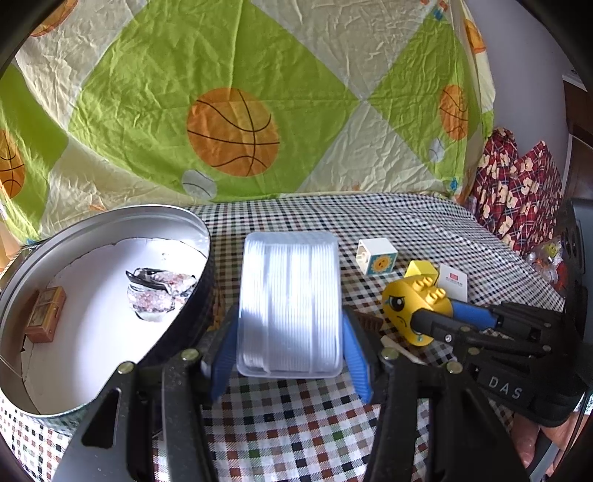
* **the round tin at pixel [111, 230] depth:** 23.9 centimetres
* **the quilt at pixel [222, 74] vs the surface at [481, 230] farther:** the surface at [481, 230]
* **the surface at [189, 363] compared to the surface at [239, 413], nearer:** the surface at [189, 363]
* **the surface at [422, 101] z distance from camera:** 36.5 centimetres
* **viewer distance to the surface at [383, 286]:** 23.8 centimetres
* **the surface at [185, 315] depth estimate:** 11.2 centimetres
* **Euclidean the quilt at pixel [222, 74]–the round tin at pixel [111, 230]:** 27.9 centimetres
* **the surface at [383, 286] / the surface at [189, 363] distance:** 22.0 centimetres
